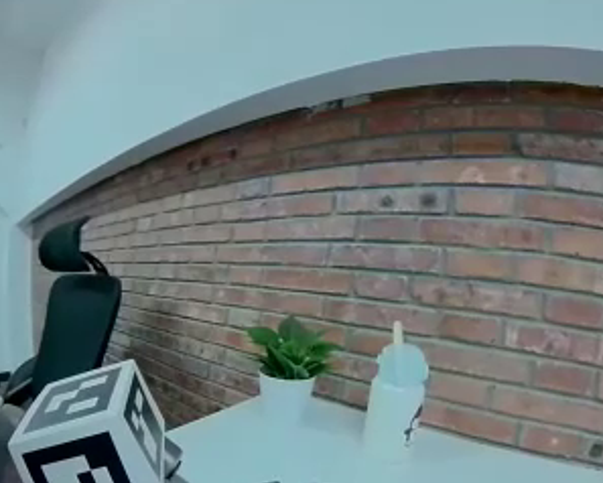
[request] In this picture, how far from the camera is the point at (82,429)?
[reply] 10 centimetres
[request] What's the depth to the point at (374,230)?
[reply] 68 centimetres
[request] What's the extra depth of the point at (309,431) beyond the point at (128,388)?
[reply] 36 centimetres
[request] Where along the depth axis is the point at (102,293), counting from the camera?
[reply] 86 centimetres
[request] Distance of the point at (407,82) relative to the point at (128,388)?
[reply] 72 centimetres
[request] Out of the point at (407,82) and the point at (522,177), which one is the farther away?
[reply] the point at (407,82)
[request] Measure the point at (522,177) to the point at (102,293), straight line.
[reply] 114 centimetres
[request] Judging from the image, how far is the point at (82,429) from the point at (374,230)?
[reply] 64 centimetres
